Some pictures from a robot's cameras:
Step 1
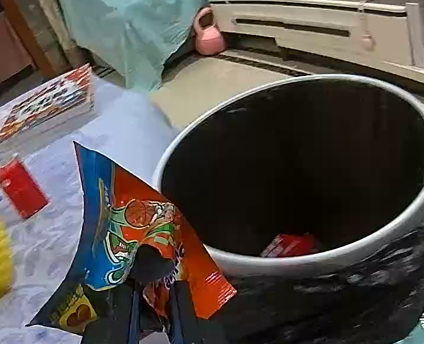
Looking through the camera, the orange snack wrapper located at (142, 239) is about 11.8 cm away.
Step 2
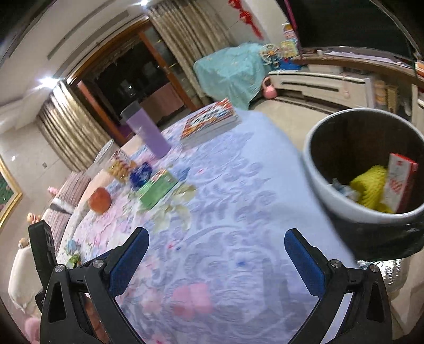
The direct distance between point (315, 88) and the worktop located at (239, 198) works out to 140.0 cm.
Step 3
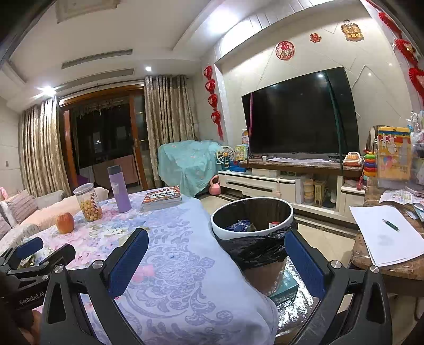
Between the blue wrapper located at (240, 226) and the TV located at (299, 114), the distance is 124.4 cm.
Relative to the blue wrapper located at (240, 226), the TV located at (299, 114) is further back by 77.3 cm.
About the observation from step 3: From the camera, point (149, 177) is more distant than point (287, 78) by 157.7 cm.
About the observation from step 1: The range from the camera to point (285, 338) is 17.2 cm.
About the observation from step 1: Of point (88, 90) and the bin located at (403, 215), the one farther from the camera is point (88, 90).
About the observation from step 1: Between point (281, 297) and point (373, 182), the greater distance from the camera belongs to point (373, 182).
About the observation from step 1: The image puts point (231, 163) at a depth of 32.9 cm.
